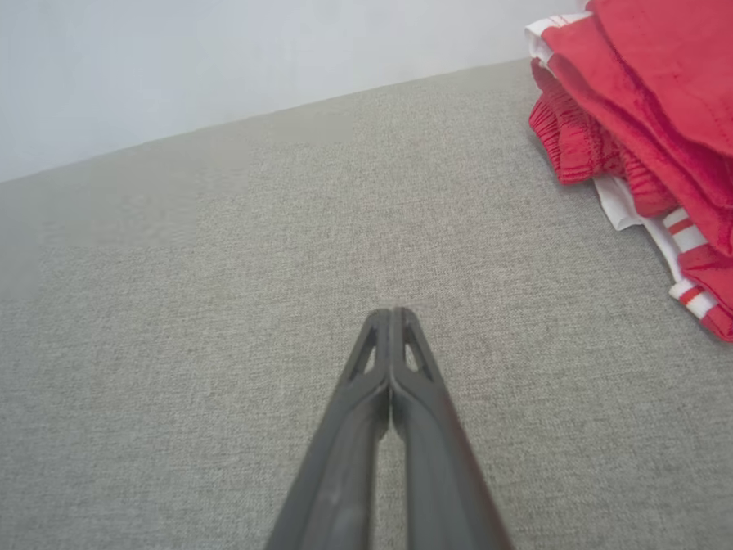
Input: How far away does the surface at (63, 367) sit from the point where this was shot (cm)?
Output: 19.8 centimeters, roughly.
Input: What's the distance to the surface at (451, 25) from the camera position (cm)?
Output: About 51.2 centimeters from the camera.
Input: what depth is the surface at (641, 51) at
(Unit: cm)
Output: Roughly 16.1 centimeters from the viewpoint.
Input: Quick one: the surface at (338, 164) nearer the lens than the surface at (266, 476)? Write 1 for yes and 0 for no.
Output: 0
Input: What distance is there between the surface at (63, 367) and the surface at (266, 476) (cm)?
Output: Around 12.8 centimeters.
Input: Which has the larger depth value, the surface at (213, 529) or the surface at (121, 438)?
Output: I think the surface at (121, 438).
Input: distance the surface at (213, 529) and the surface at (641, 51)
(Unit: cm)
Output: Somewhere around 24.5 centimeters.
